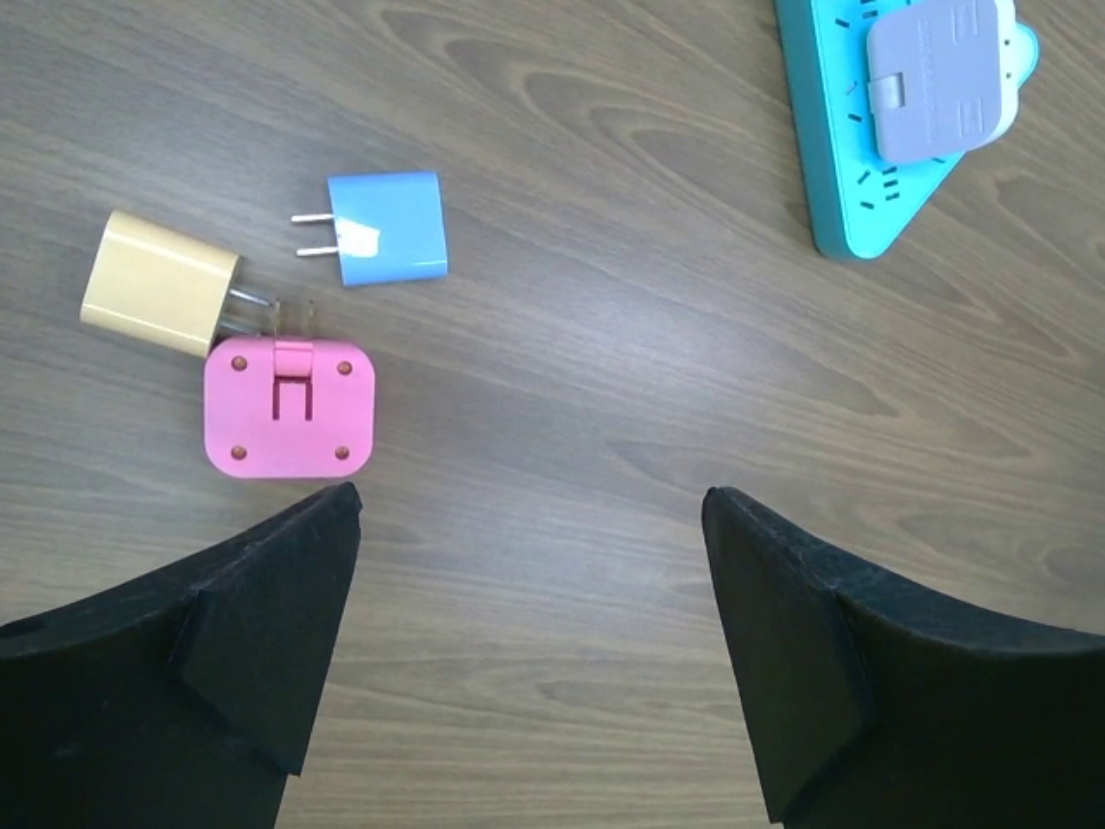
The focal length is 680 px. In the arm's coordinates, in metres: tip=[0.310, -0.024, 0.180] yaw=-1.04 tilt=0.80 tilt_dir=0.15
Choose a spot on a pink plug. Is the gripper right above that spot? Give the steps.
Pink plug: pixel (289, 405)
Where the gripper would land: (411, 406)
Gap right in the image ~ -0.051 m
Gap up in the image ~ 0.006 m
Image right, in the arm's axes = (cos(yaw), sin(yaw)) = (cos(-1.04), sin(-1.04)) = (0.506, -0.862)
Image up, in the arm's axes = (-sin(yaw), cos(yaw)) = (0.862, 0.506)
Move = gap right * image right + gap up * image up = -0.051 * (0.506, -0.862) + 0.006 * (0.862, 0.506) = (-0.021, 0.047) m
Goal = tip + move = (0.310, -0.024) + (-0.021, 0.047) = (0.289, 0.023) m
Length of the move = sqrt((-0.021)**2 + 0.047**2) = 0.051 m
Lined up (within 0.02 m)? 0.051 >= 0.02, so no
